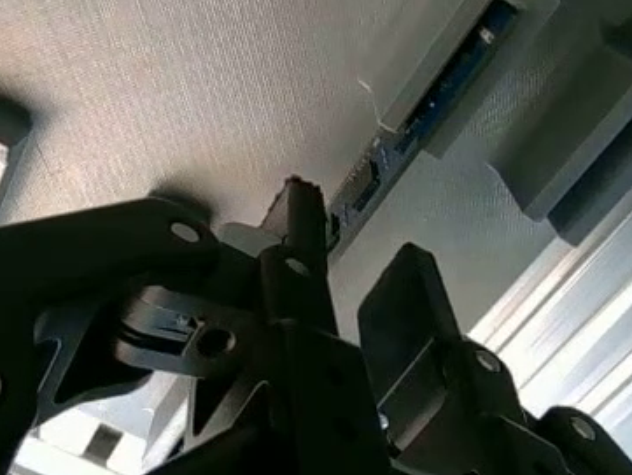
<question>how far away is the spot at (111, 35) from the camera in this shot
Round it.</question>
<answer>Looks like 0.15 meters.</answer>
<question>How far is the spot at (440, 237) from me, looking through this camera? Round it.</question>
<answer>0.17 meters, roughly.</answer>
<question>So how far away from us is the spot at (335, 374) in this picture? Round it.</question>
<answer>I'd say 0.09 meters.</answer>
